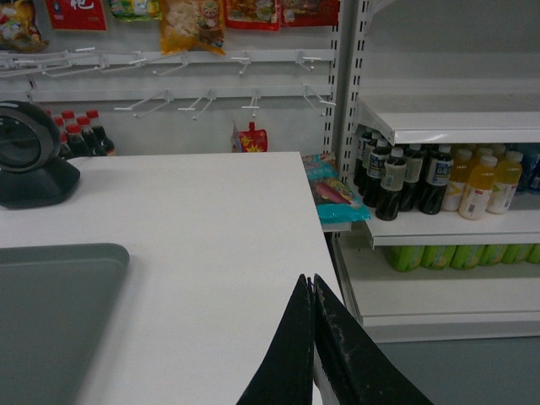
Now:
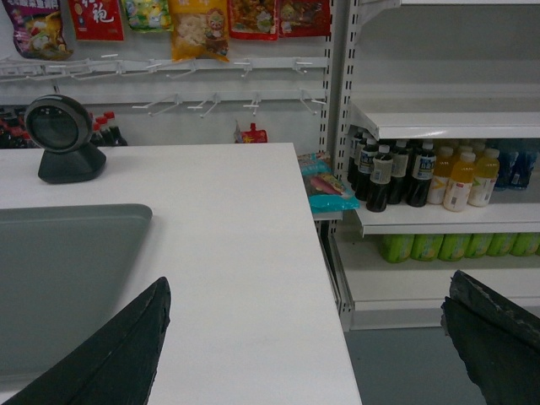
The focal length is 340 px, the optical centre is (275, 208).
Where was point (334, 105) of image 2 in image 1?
[340, 101]
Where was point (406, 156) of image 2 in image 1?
[420, 160]
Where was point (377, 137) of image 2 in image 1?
[392, 141]
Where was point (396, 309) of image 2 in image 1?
[407, 324]
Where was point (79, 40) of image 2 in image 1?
[56, 29]
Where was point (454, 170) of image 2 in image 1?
[472, 175]
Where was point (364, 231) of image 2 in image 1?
[375, 243]
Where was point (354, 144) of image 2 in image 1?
[362, 145]
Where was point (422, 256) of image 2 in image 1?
[433, 265]
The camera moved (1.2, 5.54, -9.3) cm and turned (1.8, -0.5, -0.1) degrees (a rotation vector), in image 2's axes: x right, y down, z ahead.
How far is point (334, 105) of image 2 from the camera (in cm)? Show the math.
Same point in image 1: (340, 101)
Lens distortion: small
Without the rotation = (340, 101) rotated by (-1.8, 0.5, 0.1) degrees = (343, 113)
Parallax in x = 343 − 334 = 9 px, too small to triangulate
Depth ≈ 119.0 cm
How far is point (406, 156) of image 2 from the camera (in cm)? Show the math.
Same point in image 1: (420, 160)
Lens distortion: small
Without the rotation = (420, 160) rotated by (-1.8, 0.5, 0.1) degrees = (423, 171)
Parallax in x = 423 − 406 = 17 px
Pixels from centre = 423 − 275 = 148 px
Depth = (focal length × move right − pixels from centre × move ahead) ÷ parallax = (340 × 1.2 − 148 × (-9.3)) ÷ 17 = (408 − (-1376.4)) ÷ 17 = 1784.4 ÷ 17 = 105.0 cm
